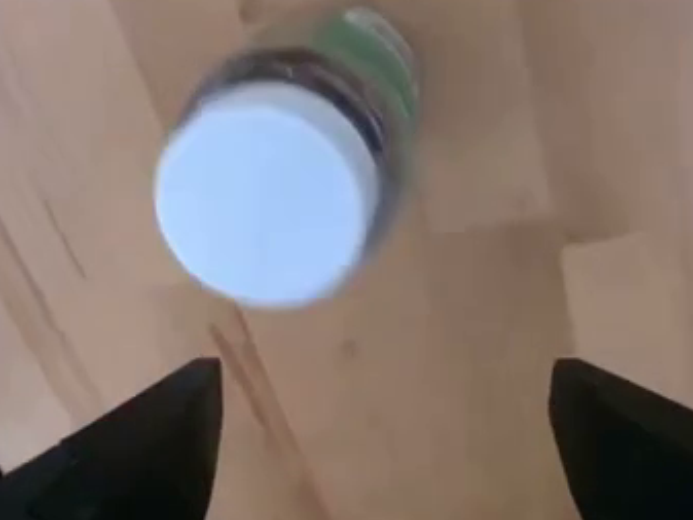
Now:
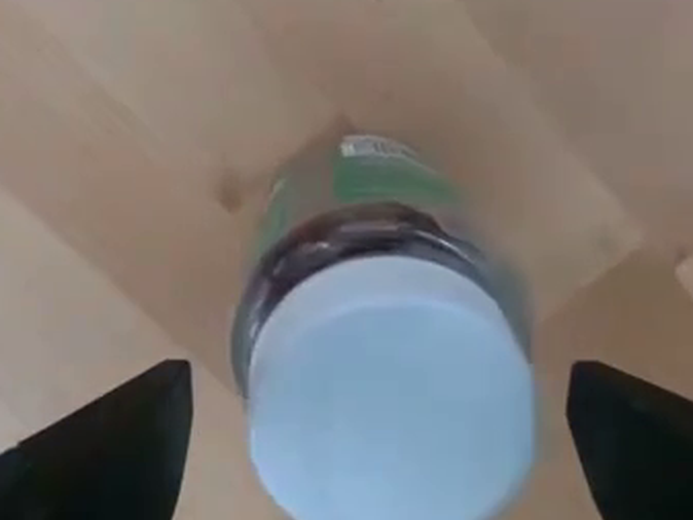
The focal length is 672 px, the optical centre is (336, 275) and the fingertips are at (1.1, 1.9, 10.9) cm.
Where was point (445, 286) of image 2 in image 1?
[339, 132]
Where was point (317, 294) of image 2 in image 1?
[256, 94]
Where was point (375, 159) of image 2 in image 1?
[364, 33]
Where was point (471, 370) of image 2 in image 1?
[327, 196]
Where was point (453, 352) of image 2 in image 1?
[321, 178]
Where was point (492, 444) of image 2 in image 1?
[319, 252]
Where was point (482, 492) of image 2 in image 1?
[301, 282]
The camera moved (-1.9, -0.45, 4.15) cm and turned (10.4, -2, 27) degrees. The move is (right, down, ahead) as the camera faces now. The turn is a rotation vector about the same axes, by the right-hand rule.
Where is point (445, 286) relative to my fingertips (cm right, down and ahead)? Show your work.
Same point in image 1: (339, 132)
Lens distortion: small
With the camera's turn undone = (339, 132) rotated by (-10.4, 2, -27) degrees = (325, 260)
Shift in x = 325 − 445 = -120 px
Pixels from centre = 325 − 336 = -11 px
Depth = (focal length × move right − pixels from centre × move ahead) / shift = (672 × (-1.9) − (-11) × 4.15) / (-120) = (-1276.8 − (-45.65)) / (-120) = -1231.15 / (-120) = 10.3 cm
Right of the camera = (x − centre x) × depth / focal length = (445 − 336) × 10.3 / 672 = 1.7 cm
Down from the camera = (y − centre y) × depth / focal length = (286 − 275) × 10.3 / 672 = 0.2 cm
From the fingertips = (right, down, depth) − fingertips = (1.7, 0.2, 10.3) − (1.1, 1.9, 10.9) = (0.6, -1.7, -0.6) cm
If I closed now, would that point be between the fingertips? no
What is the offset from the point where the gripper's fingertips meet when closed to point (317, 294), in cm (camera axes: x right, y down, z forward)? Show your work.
Same point in image 1: (256, 94)
Lens distortion: small
With the camera's turn undone = (256, 94) rotated by (-10.4, 2, -27) degrees = (237, 265)
Shift in x = 237 − 317 = -80 px
Pixels from centre = 237 − 336 = -99 px
Depth = (focal length × move right − pixels from centre × move ahead) / shift = (672 × (-1.9) − (-99) × 4.15) / (-80) = (-1276.8 − (-410.85)) / (-80) = -865.95 / (-80) = 10.8 cm
Right of the camera = (x − centre x) × depth / focal length = (317 − 336) × 10.8 / 672 = -0.3 cm
Down from the camera = (y − centre y) × depth / focal length = (294 − 275) × 10.8 / 672 = 0.3 cm
From the fingertips = (right, down, depth) − fingertips = (-0.3, 0.3, 10.8) − (1.1, 1.9, 10.9) = (-1.4, -1.6, -0.1) cm
If I closed now, would that point be between the fingertips? maybe
